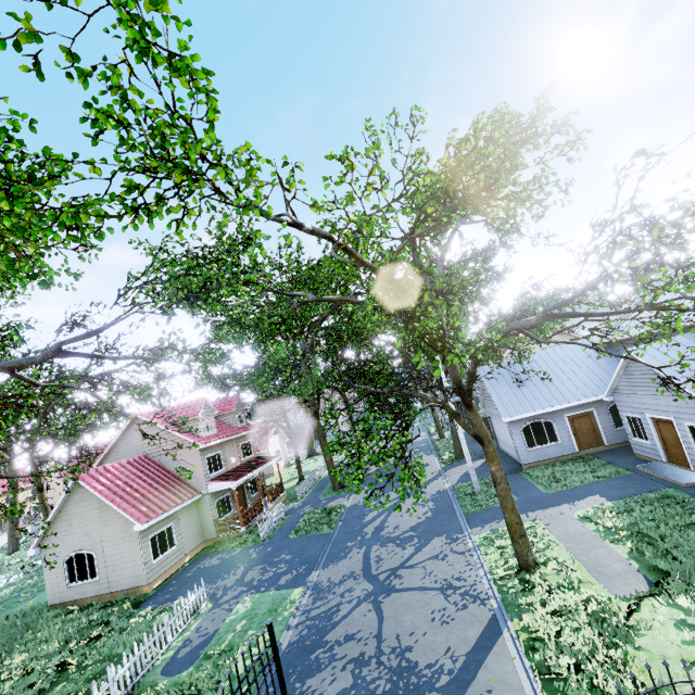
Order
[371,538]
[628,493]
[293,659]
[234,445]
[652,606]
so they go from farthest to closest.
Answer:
[234,445] → [371,538] → [628,493] → [293,659] → [652,606]

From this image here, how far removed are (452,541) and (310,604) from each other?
250 inches

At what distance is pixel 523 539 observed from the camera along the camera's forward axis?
11.5 m

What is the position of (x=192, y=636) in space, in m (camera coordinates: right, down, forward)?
(-5.69, 10.64, 12.78)

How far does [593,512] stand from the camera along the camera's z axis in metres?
13.9

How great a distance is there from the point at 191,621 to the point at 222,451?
12655 mm

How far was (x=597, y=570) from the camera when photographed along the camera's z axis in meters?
10.6

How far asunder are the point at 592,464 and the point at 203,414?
24141 mm

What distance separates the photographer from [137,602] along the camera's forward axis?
56.0ft

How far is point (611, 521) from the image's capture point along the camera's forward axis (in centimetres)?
1280

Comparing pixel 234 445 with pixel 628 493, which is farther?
pixel 234 445

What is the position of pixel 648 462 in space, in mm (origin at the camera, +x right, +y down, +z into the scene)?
(14702, 5589, 16953)

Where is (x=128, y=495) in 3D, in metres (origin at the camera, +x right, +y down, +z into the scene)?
(-12.07, 8.18, 19.17)

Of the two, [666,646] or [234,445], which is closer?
[666,646]

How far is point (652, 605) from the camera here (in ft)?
28.6

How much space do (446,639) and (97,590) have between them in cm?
1837

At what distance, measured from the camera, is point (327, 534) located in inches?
765

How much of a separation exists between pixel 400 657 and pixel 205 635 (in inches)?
301

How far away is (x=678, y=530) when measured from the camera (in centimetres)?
1122

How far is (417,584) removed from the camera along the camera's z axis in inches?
490

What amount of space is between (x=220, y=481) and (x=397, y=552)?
12.9m

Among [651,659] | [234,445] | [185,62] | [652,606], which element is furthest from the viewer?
[234,445]

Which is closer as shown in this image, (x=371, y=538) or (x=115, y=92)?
(x=115, y=92)
